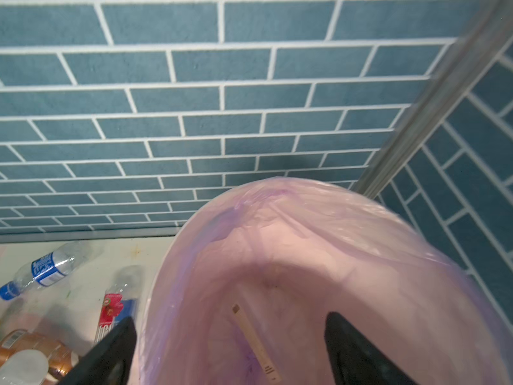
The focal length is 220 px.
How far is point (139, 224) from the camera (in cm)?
56.5
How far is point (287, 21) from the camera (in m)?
0.244
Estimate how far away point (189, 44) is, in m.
0.255
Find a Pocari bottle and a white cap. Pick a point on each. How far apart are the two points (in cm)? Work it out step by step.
Pocari bottle: pixel (48, 269), depth ~ 43.5 cm
White cap: pixel (22, 369), depth ~ 30.9 cm
Difference across the image ~ 11.8 cm
Depth difference = 43.5 - 30.9 = 12.6 cm
Distance = sqrt(difference across the image**2 + depth difference**2) = sqrt(11.8**2 + 12.6**2) = 17.3 cm
